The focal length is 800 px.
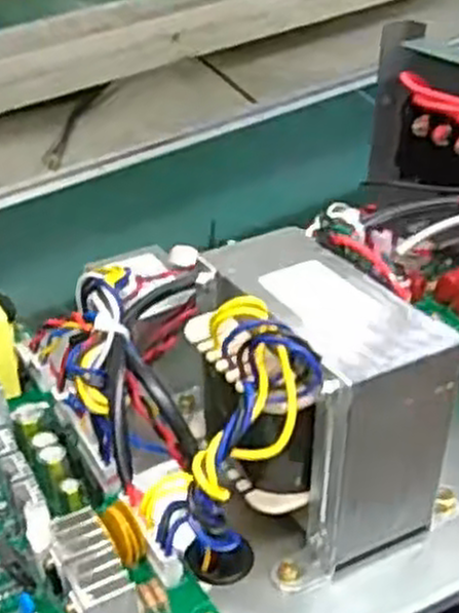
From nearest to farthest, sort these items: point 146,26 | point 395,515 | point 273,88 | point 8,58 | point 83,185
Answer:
1. point 395,515
2. point 8,58
3. point 146,26
4. point 83,185
5. point 273,88

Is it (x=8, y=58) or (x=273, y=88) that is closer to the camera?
(x=8, y=58)

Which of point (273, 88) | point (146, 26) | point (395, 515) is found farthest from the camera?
point (273, 88)

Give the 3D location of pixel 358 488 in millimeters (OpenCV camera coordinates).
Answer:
(50, 71, 314)

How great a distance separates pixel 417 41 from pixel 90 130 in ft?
2.409

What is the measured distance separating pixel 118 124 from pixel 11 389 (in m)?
0.859

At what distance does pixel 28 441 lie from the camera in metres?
0.351

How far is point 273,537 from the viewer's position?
0.353m

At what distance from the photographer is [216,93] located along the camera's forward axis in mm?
1265

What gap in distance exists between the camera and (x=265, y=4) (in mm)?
644

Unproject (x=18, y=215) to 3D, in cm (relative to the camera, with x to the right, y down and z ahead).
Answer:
(-26.8, -11.6, 100.7)

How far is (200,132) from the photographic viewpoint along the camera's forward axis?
1165mm

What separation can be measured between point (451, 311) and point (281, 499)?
0.600ft

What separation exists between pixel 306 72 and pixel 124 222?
40.3 centimetres

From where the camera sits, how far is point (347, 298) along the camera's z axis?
334 millimetres

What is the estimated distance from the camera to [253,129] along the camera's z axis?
1.186 m

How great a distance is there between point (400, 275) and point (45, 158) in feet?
2.424

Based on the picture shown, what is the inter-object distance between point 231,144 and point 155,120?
0.130 metres

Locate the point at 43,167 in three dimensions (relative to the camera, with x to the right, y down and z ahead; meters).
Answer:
(-0.253, -0.188, 1.086)

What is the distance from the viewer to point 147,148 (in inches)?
44.22

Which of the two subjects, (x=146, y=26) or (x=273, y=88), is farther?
(x=273, y=88)

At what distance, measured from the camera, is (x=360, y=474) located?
12.21 inches
